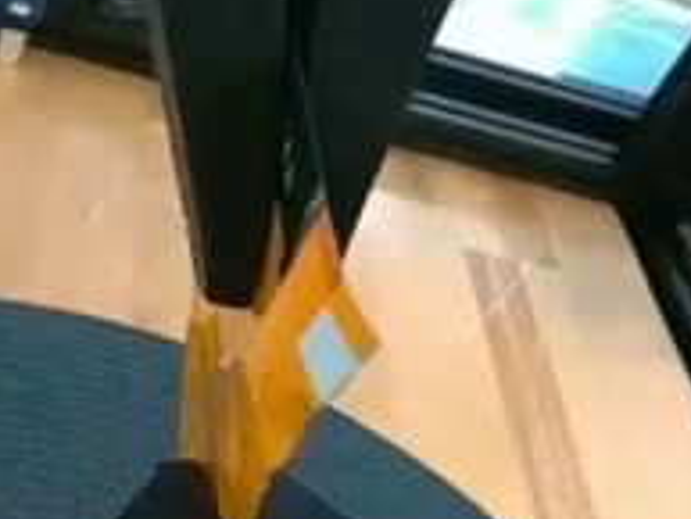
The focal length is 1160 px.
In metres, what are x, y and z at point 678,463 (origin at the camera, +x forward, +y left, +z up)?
(0.463, -0.119, -0.076)

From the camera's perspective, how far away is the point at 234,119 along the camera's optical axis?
4.03 inches

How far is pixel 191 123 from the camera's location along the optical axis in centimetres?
10.2

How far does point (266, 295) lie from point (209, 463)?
0.016 m

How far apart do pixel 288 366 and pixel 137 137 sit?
0.396 metres

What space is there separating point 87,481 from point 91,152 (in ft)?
0.562

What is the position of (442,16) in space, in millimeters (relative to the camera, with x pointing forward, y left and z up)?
(102, -7, 20)

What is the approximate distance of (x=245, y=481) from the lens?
0.315 ft

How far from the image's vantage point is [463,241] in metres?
0.522

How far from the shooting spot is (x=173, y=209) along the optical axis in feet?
1.502

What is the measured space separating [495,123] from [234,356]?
0.481 m

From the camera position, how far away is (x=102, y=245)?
1.389ft

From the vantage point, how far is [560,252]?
21.47 inches

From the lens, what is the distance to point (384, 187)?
20.90 inches

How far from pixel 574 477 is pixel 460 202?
15.5 cm

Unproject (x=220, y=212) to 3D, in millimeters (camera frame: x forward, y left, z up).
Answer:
(105, 12, 4)

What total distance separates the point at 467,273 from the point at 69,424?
208mm

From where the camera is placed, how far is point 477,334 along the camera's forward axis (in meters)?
0.474
